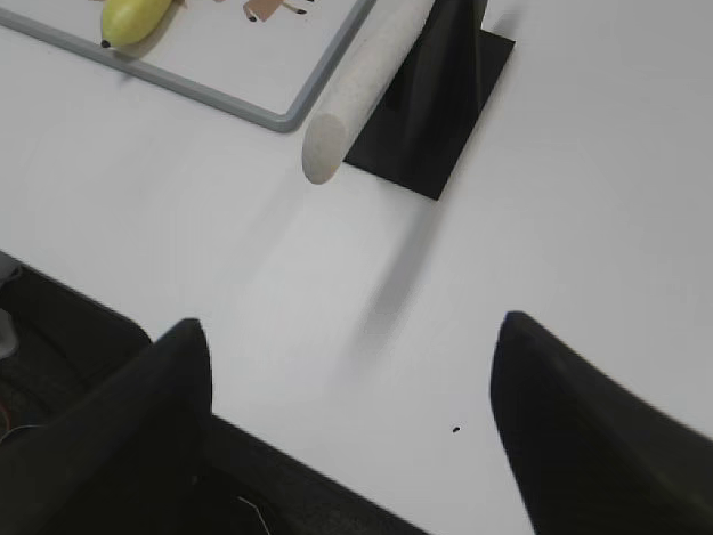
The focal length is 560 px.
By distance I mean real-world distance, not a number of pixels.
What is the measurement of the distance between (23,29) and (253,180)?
0.23 metres

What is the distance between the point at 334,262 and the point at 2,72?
11.51 inches

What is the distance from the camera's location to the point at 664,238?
36.2 centimetres

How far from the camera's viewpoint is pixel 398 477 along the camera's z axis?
30.7 cm

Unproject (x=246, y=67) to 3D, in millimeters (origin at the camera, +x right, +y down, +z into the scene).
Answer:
(-81, -147, 409)

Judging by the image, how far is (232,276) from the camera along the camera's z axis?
35.1 centimetres

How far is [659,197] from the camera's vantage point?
14.68 inches

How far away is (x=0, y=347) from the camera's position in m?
1.07

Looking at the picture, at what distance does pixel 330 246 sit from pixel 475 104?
0.14 meters

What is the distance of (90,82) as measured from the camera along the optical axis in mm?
411

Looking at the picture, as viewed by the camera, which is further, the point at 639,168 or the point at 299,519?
the point at 299,519

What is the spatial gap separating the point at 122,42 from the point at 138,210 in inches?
4.97

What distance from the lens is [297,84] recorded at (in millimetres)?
403

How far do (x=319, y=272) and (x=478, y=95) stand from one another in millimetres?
164

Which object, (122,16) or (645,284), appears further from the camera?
(122,16)

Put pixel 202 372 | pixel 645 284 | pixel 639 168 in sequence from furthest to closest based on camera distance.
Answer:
pixel 639 168, pixel 645 284, pixel 202 372

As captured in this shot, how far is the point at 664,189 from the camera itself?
0.38 m

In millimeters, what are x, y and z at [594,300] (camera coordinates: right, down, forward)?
(146, 20, 346)

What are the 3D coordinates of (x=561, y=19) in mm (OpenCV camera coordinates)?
(161, -194, 434)

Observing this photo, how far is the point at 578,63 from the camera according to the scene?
1.368ft

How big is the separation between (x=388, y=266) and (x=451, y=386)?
0.08 meters

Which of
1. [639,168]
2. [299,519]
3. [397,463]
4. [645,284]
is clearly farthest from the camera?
[299,519]

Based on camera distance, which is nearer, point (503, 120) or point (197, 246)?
point (197, 246)
